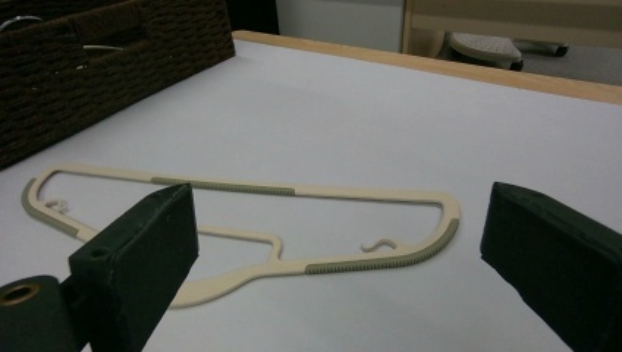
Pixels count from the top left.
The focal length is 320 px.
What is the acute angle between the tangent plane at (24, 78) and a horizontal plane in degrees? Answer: 88°
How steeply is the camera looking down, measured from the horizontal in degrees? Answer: 41°
